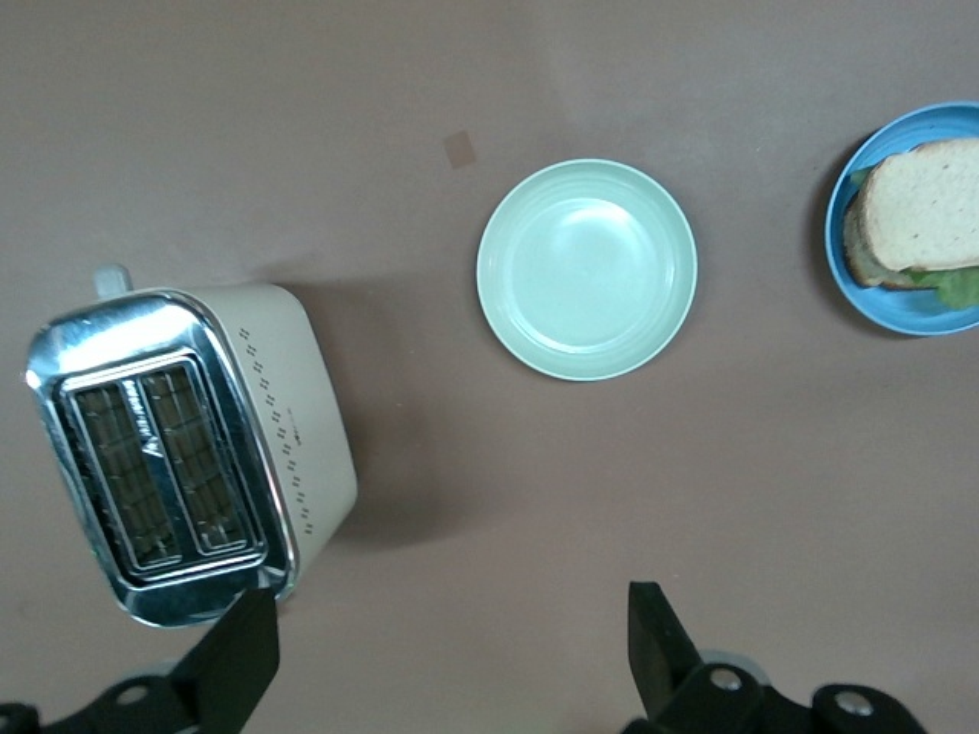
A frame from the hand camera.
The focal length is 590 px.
lateral correction for the pale mint-green plate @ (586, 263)	Right: 0.095 meters
lateral correction for the toaster	Left
fingertip approach distance the toaster	0.277 meters
